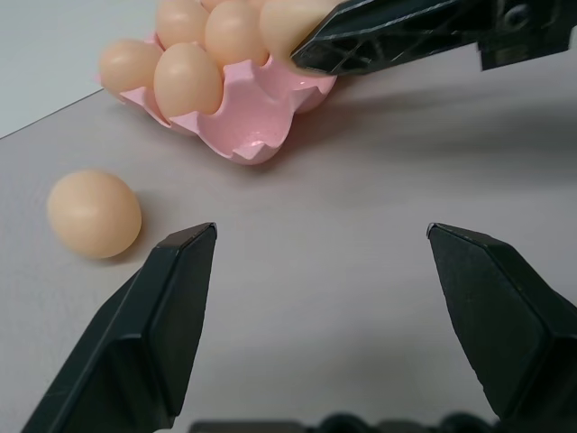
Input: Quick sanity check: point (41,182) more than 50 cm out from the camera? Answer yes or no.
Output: No
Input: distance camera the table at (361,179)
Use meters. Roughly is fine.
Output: About 0.19 m
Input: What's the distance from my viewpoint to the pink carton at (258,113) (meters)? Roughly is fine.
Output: About 0.21 m
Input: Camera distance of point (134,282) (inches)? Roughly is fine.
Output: About 3 in
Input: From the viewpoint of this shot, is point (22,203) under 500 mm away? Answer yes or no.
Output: Yes
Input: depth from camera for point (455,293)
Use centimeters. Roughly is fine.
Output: About 9 cm
